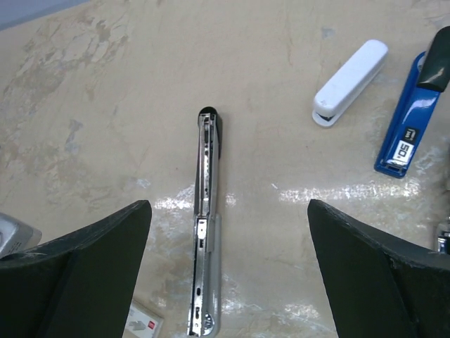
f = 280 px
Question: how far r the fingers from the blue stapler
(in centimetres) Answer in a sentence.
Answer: From the fingertips, the distance to the blue stapler comes to 24.8cm.

